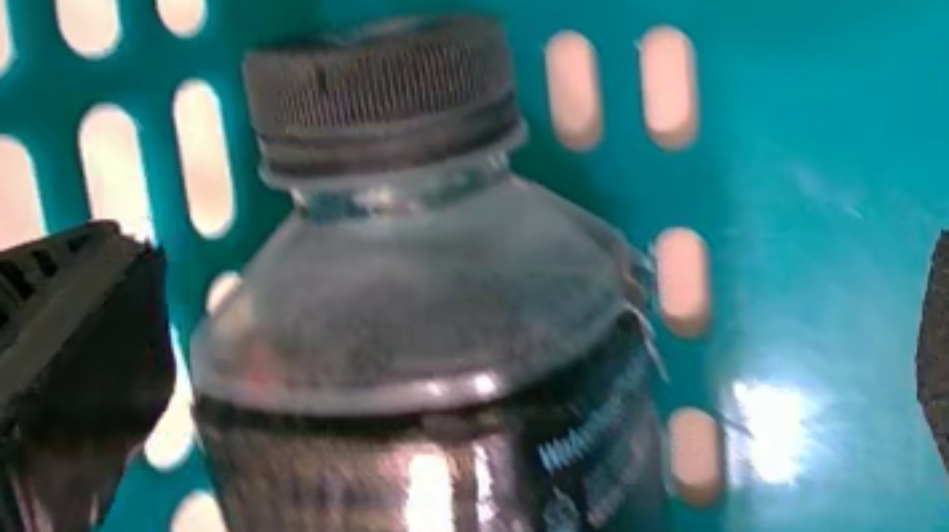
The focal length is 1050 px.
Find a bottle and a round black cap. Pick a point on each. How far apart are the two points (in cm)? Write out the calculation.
Bottle: at (423, 370), depth ≈ 14.1 cm
Round black cap: at (394, 94), depth ≈ 14.5 cm
Offset across the image ≈ 3.8 cm
Depth offset = 14.5 − 14.1 = 0.4 cm
Total distance = √(offset across the image² + depth offset²) = √(3.8² + 0.4²) = 3.8 cm
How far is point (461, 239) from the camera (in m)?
0.151
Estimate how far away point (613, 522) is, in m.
0.157
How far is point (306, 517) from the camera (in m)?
0.147
